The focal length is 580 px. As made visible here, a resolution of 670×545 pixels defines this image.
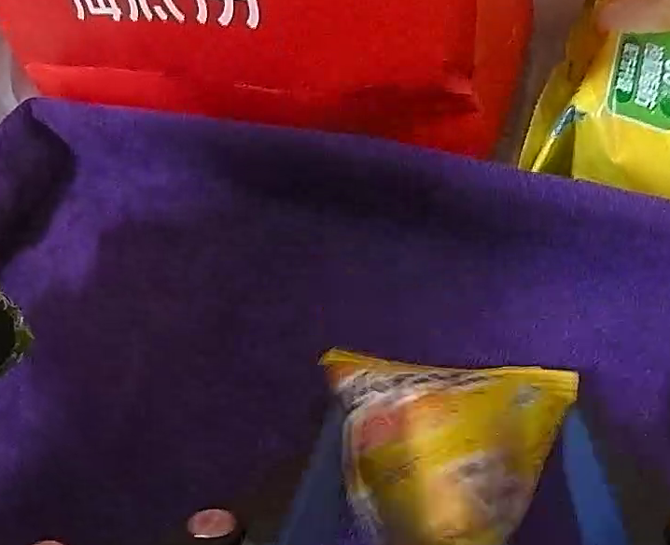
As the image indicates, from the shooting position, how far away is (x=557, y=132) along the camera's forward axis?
0.168m

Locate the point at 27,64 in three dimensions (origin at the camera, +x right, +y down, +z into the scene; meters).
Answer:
(-0.154, -0.097, 0.238)

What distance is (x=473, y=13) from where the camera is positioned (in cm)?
13.2

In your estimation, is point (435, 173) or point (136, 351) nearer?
point (435, 173)

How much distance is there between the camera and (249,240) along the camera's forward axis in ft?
0.674

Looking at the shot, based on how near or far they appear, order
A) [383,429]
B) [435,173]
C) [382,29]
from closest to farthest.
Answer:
[383,429] → [382,29] → [435,173]

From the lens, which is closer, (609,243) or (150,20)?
(609,243)

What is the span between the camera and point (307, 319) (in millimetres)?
185

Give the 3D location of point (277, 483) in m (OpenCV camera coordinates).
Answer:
(-0.010, 0.034, 0.089)

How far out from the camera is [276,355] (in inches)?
7.15

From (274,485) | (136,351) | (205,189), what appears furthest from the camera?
(205,189)

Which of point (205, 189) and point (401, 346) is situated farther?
point (205, 189)

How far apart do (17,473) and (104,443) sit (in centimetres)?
4.2

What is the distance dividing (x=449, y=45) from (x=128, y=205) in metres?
0.150

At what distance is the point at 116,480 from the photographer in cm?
17.1

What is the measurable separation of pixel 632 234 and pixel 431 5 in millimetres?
88

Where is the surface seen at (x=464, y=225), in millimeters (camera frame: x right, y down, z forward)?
(40, -15, 176)

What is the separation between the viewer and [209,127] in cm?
20.2

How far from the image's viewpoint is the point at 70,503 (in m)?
0.170

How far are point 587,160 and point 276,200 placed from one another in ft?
0.353

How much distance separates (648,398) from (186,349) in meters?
0.147

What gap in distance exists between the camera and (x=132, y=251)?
219 mm

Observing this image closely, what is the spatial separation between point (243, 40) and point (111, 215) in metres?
0.101
